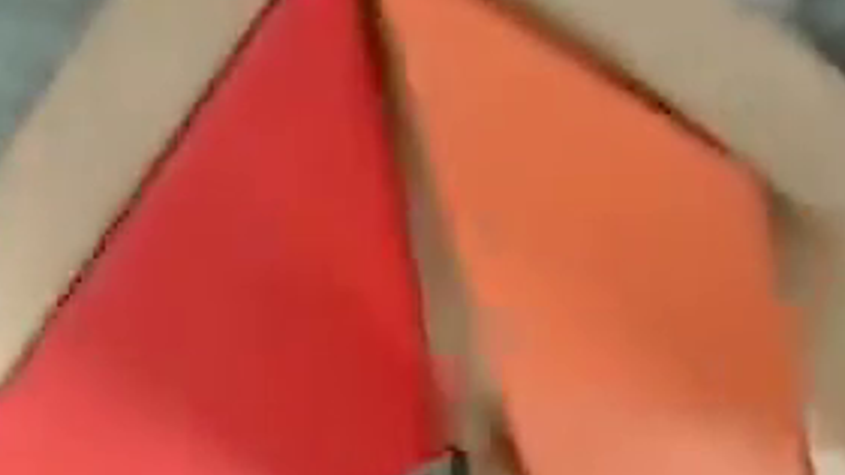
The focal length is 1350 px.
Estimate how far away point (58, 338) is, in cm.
12.1
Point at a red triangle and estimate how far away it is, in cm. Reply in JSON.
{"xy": [224, 383], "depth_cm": 12.4}
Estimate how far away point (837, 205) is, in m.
0.118
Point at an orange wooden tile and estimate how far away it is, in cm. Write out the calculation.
Pixel: (611, 239)
Edge pixels: (480, 331), (771, 243)
Span in the image = √((771 - 480)² + (331 - 243)²) = 304 px
Actual span ≈ 2.7 cm
Distance = focal length · actual span / span in the image = 1350 · 2.7 / 304 = 12.0 cm
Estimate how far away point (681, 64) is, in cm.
11.2
